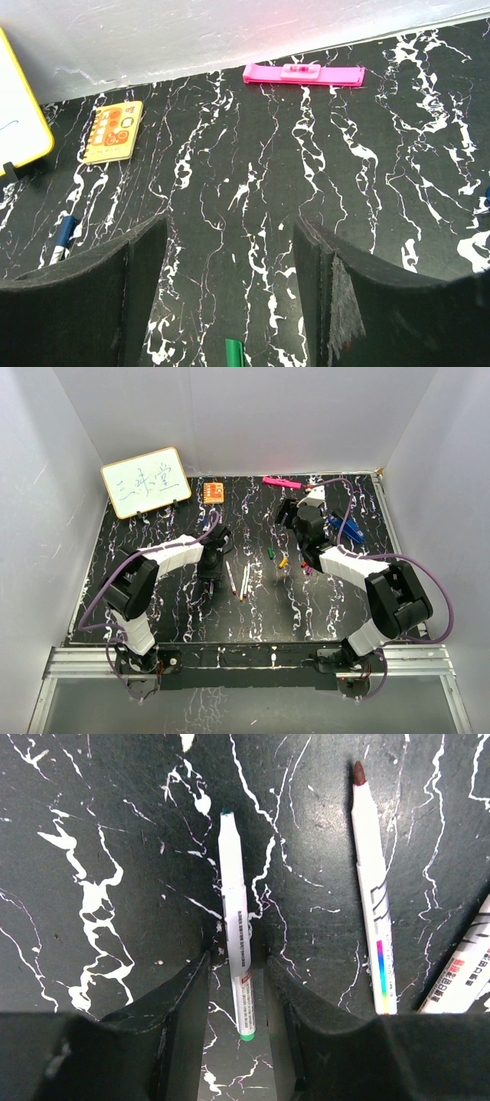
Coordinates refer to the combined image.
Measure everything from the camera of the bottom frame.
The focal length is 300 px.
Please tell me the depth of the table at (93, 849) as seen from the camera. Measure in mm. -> about 116 mm
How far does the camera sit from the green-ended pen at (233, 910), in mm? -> about 122 mm
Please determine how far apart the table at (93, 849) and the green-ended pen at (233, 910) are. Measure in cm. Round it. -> about 6 cm
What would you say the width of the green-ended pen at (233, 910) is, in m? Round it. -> about 0.01 m
